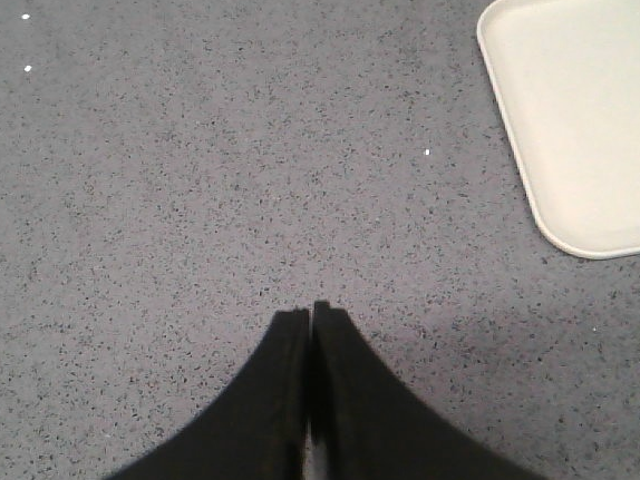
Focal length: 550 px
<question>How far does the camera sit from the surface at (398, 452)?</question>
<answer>6.9 cm</answer>
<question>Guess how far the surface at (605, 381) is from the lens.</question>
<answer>30.9 cm</answer>
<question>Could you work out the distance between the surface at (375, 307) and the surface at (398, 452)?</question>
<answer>28.6 cm</answer>
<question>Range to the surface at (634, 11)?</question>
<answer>40.0 cm</answer>
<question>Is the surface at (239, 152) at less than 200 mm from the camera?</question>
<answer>No</answer>
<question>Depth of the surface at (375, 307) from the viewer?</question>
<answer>35.3 cm</answer>
